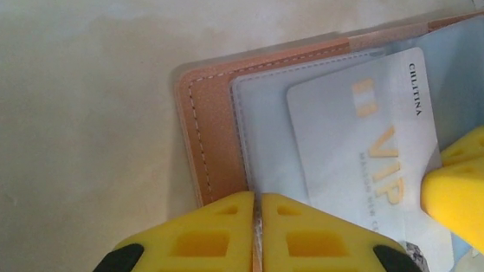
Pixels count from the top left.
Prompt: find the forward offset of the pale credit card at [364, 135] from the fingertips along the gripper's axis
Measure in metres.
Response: About 0.021 metres.

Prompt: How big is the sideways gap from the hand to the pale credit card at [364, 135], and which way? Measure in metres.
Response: Right: 0.034 metres.

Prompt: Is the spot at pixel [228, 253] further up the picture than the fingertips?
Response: No.

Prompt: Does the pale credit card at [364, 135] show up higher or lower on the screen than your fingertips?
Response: Higher.

